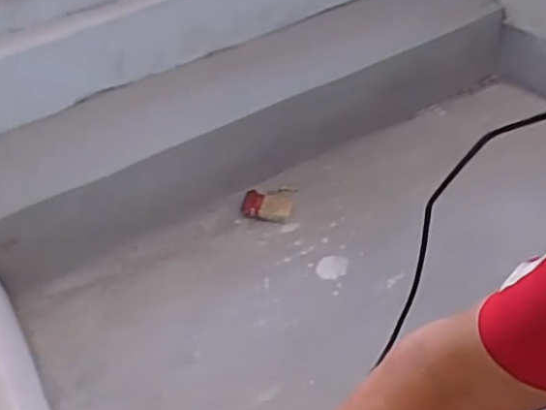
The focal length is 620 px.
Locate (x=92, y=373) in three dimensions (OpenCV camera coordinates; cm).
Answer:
(-28.5, 26.6, 97.1)

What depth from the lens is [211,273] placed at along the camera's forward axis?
111.7 centimetres

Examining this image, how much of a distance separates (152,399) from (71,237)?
364 millimetres

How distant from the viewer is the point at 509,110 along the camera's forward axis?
148.4cm

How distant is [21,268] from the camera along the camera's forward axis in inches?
42.93

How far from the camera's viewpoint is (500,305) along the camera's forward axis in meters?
0.37

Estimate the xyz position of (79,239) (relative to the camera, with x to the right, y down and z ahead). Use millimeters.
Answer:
(-354, 64, 1128)

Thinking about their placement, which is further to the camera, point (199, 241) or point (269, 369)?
point (199, 241)

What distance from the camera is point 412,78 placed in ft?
4.58

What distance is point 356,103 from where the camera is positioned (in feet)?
4.38

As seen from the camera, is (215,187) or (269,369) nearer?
(269,369)

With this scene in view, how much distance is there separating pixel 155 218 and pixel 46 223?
0.656 feet

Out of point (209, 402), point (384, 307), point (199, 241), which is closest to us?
point (209, 402)

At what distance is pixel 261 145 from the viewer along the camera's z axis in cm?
123.5

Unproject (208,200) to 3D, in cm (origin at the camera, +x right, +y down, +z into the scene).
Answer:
(-13.0, -1.0, 124.7)

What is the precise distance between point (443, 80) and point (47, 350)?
103.1cm

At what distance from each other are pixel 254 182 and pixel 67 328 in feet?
1.52

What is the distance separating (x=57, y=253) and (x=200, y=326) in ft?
1.00

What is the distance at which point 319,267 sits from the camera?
3.664 feet

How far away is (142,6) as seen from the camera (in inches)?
51.33

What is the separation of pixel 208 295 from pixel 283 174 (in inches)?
13.71

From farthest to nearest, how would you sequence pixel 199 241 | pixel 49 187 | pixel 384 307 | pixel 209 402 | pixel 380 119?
1. pixel 49 187
2. pixel 380 119
3. pixel 199 241
4. pixel 384 307
5. pixel 209 402
